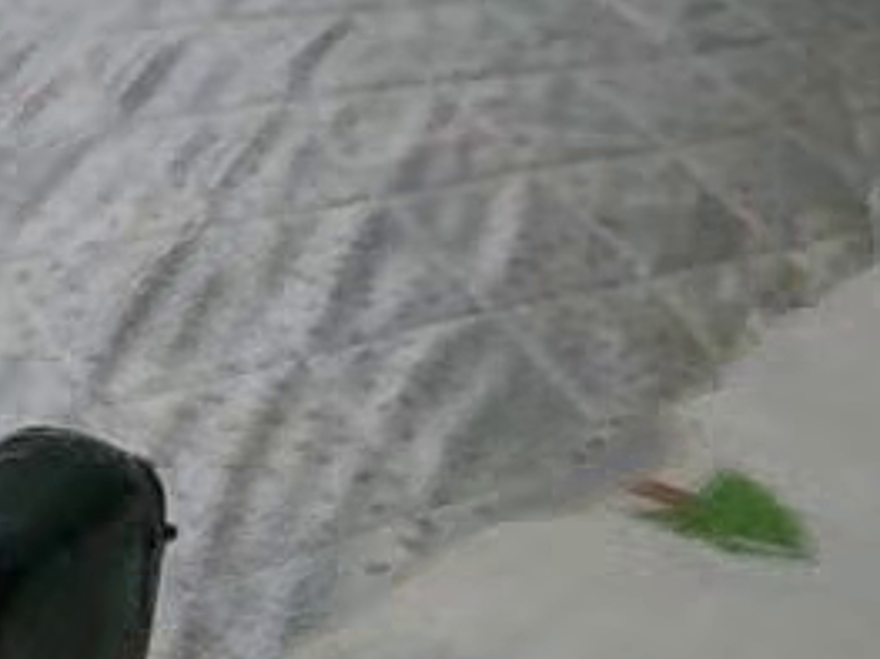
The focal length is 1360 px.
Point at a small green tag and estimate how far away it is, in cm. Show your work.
Pixel: (734, 513)
Opposite edges: (652, 504), (802, 519)
Apparent size = sqrt((802 - 652)**2 + (519 - 504)**2) = 151 px
Physical size ~ 4.1 cm
Depth = focal length * physical size / apparent size = 1360 * 4.1 / 151 = 36.9 cm
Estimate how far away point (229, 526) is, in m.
0.51
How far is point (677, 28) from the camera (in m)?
0.89
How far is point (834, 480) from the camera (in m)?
0.38
